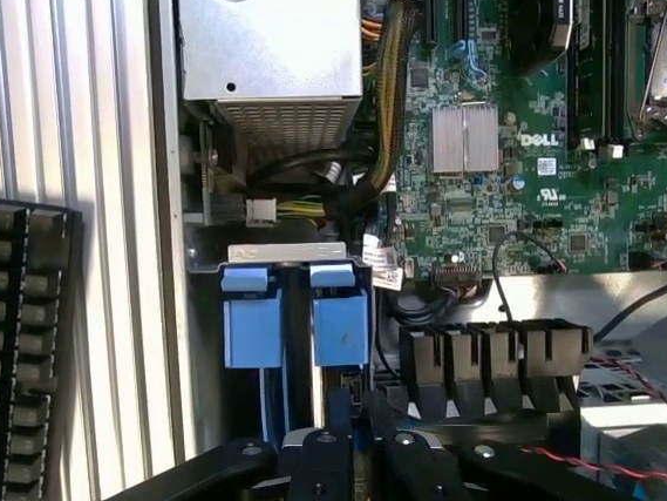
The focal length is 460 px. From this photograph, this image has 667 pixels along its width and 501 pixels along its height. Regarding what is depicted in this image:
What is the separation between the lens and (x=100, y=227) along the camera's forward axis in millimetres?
323

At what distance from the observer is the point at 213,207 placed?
7.31 inches

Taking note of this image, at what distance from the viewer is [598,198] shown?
32.6 cm

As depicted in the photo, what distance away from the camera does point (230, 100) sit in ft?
0.531

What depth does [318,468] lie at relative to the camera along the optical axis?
93mm

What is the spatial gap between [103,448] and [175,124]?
0.936ft

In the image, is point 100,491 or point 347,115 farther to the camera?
point 100,491

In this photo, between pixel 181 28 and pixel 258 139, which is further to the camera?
pixel 258 139

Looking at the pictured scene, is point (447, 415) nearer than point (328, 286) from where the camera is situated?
No

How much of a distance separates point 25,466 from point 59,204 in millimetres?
177

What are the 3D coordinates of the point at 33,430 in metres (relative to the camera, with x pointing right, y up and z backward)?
(-0.197, -0.118, -0.291)

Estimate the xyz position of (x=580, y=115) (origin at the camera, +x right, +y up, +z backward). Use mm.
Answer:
(164, 90, -311)

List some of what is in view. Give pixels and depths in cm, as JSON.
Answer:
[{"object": "disk", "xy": [340, 325], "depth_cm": 17.8}]

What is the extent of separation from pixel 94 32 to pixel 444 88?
0.245 meters

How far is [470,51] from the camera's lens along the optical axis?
0.986ft

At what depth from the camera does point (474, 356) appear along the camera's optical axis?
248 mm

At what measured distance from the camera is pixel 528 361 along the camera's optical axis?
248 millimetres

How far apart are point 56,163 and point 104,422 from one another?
7.52 inches
